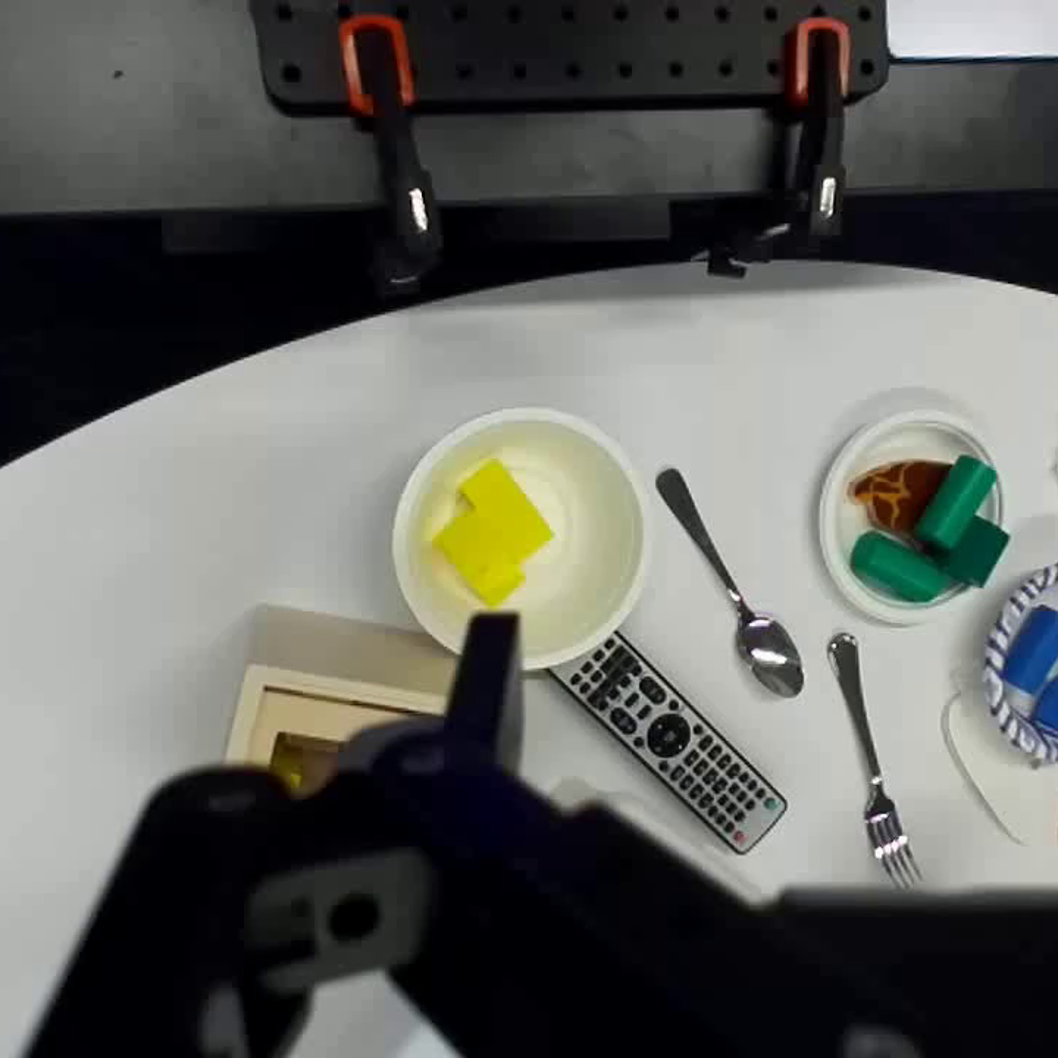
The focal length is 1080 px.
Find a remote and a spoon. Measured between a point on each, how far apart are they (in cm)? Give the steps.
Remote: at (613, 681), depth ≈ 69.3 cm
Spoon: at (763, 641), depth ≈ 72.6 cm
Gap in the image plane ≈ 10.4 cm
Depth gap = 72.6 - 69.3 = 3.3 cm
Total distance = √(gap in the image plane² + depth gap²) = √(10.4² + 3.3²) = 10.9 cm
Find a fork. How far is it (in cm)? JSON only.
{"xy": [894, 854], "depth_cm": 78.4}
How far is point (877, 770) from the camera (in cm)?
77.4
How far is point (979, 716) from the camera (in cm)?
79.4
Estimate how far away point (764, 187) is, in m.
0.538
